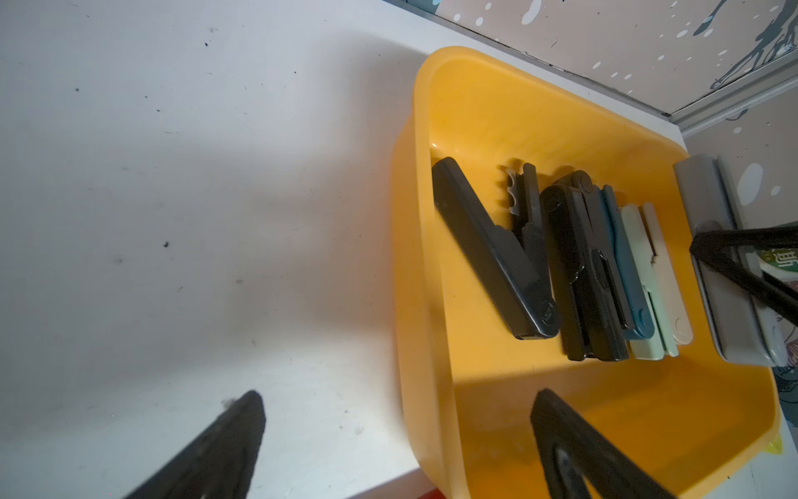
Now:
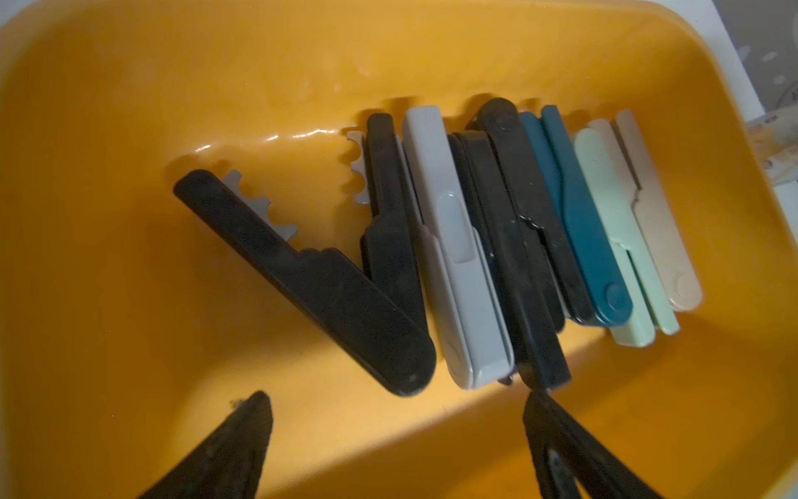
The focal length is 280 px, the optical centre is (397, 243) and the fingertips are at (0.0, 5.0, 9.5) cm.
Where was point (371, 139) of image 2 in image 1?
[525, 176]
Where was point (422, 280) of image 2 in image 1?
[549, 268]
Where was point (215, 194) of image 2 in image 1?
[460, 175]
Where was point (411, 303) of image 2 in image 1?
[546, 279]
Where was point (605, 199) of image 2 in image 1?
[638, 255]
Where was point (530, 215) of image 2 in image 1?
[600, 249]
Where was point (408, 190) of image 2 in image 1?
[541, 213]
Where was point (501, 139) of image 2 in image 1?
[586, 196]
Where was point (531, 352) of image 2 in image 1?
[606, 334]
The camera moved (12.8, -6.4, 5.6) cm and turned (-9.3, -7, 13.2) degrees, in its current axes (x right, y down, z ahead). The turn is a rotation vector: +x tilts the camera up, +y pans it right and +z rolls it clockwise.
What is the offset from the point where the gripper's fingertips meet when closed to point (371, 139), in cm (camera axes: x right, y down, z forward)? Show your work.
In image 1: (525, 176)
Lens distortion: small
Without the rotation = (525, 176) rotated by (9.3, 7, -13.2) degrees = (552, 83)
Parallax in x = 552 - 371 = 181 px
Pixels from centre = 552 - 397 = 155 px
Depth = (focal length * move right - pixels from centre * move ahead) / parallax = (280 * 12.8 - 155 * 5.6) / 181 = (3584 - 868) / 181 = 2716 / 181 = 15.0 cm
Right of the camera: about -1.4 cm
Down from the camera: about -5.2 cm
Offset = (right, down, depth) - fingertips = (-1.4, -5.2, 15.0) - (0.0, 5.0, 9.5) = (-1.4, -10.2, 5.5) cm
Would closing now pinch that exact spot? no
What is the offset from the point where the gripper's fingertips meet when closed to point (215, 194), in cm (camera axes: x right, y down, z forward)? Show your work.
In image 1: (460, 175)
Lens distortion: small
Without the rotation = (460, 175) rotated by (9.3, 7, -13.2) degrees = (477, 103)
Parallax in x = 477 - 215 = 262 px
Pixels from centre = 477 - 397 = 80 px
Depth = (focal length * move right - pixels from centre * move ahead) / parallax = (280 * 12.8 - 80 * 5.6) / 262 = (3584 - 448) / 262 = 3136 / 262 = 12.0 cm
Right of the camera = (x - centre x) * depth / focal length = (215 - 397) * 12.0 / 280 = -7.8 cm
Down from the camera = (y - centre y) * depth / focal length = (194 - 243) * 12.0 / 280 = -2.1 cm
Offset = (right, down, depth) - fingertips = (-7.8, -2.1, 12.0) - (0.0, 5.0, 9.5) = (-7.8, -7.1, 2.5) cm
Would closing now pinch that exact spot? no
